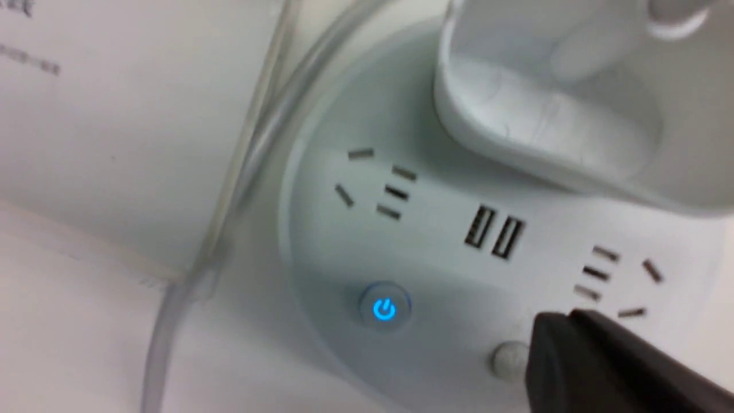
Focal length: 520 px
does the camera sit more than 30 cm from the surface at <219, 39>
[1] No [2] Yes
1
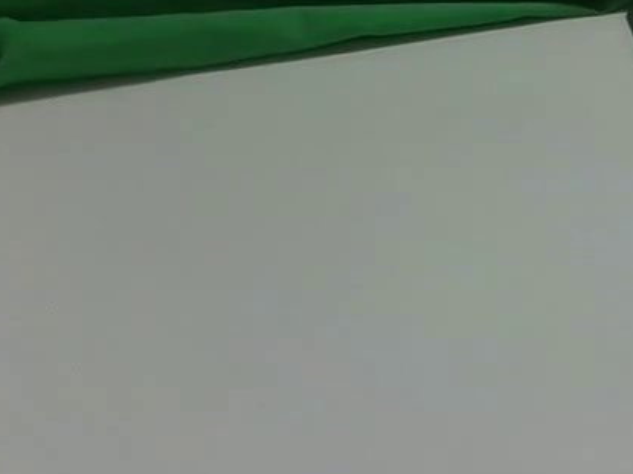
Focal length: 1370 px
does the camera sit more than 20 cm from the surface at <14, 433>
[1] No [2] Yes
2
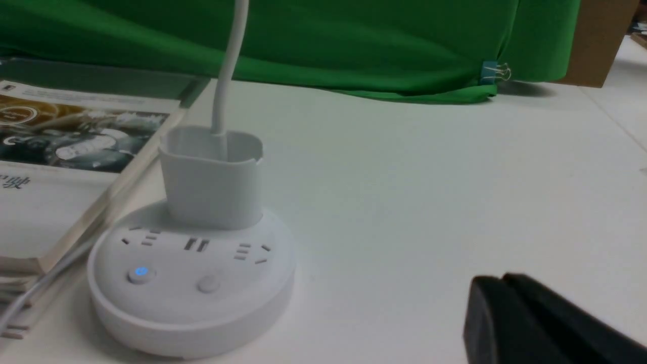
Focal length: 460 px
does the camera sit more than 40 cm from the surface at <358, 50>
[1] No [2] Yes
2
